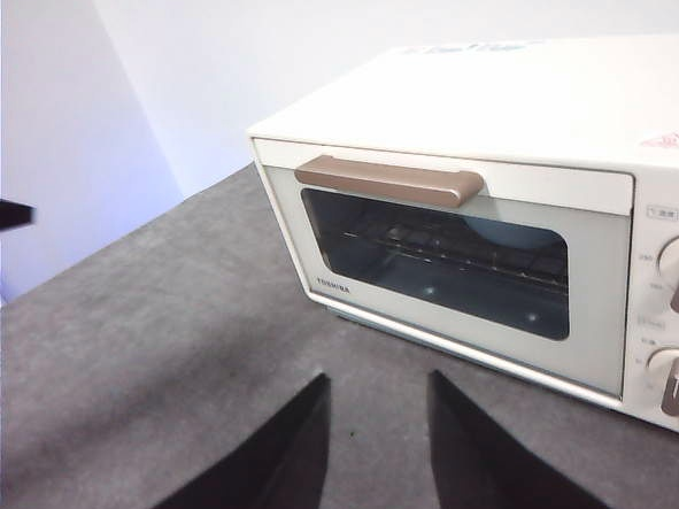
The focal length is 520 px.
<question>How much reach is still needed along the approach axis to get level with the handle near (442, 189)?</question>
<answer>177 mm</answer>
<question>Horizontal and vertical move so the jaws point at the handle near (442, 189)?</question>
<answer>36 mm to the right and 8 mm up</answer>
